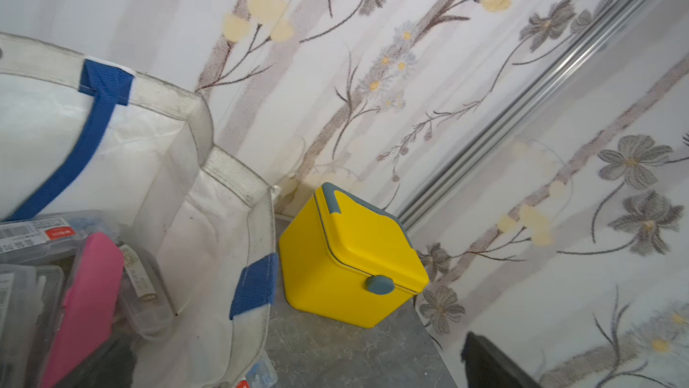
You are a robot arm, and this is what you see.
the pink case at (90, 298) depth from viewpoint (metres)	0.280
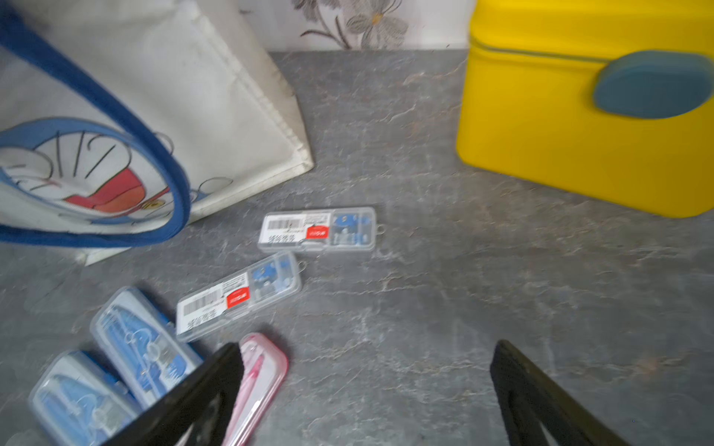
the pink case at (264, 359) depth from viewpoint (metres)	0.220
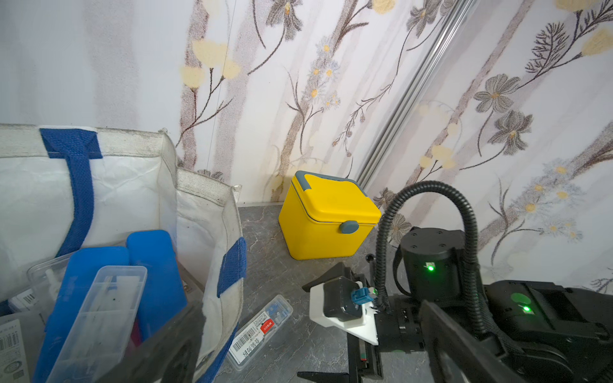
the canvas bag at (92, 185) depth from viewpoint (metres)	0.242
